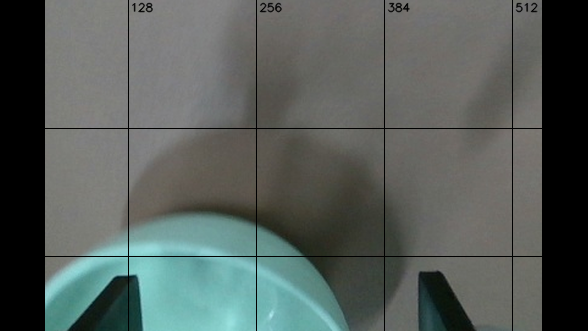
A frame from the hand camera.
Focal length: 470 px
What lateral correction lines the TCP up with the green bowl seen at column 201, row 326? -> Left by 44 millimetres
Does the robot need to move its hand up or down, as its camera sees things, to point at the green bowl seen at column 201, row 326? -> Down
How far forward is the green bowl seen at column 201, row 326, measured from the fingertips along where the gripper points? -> 63 millimetres
